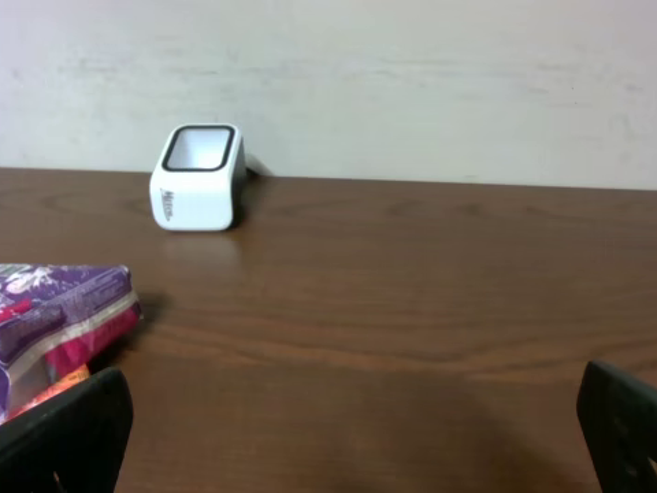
1. Hey, which is nearer the camera, the spot at pixel (78, 282) or the spot at pixel (648, 189)?
spot at pixel (78, 282)
2. Which is at less depth: the spot at pixel (582, 241) or the spot at pixel (230, 382)?
spot at pixel (230, 382)
3. am i right that the spot at pixel (178, 274) is further from camera than the spot at pixel (259, 189)
(Y/N)
N.
4. Work out how far the spot at pixel (93, 136) is from the camera's viewpoint. I need it in cm.
62.4
5. How far apart, point to point, are the spot at pixel (178, 274) and the spot at pixel (259, 189)? I need it in cm.
19.4
